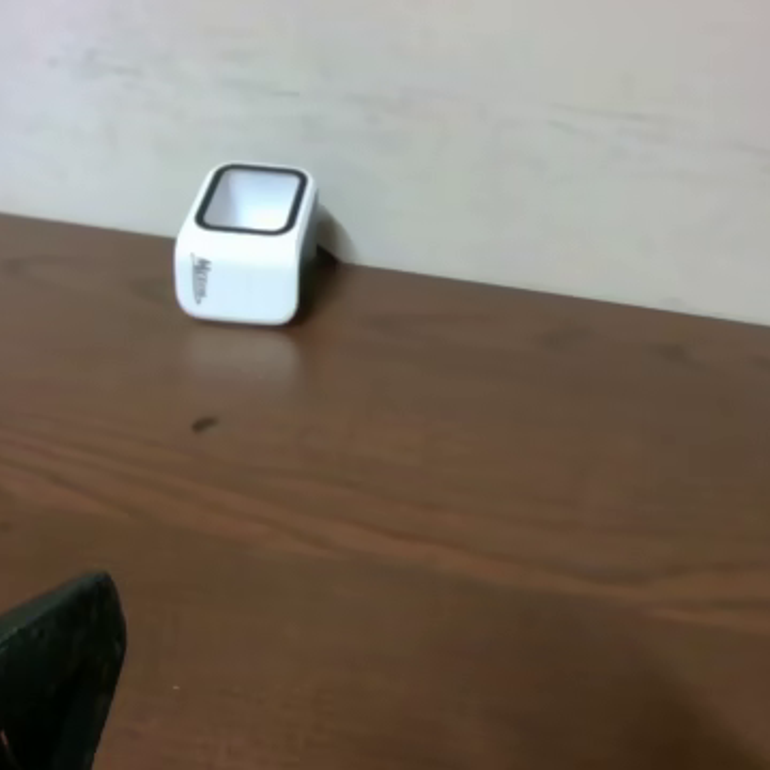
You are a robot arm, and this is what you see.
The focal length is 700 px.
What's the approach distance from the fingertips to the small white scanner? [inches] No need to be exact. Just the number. 16
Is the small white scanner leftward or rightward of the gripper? left
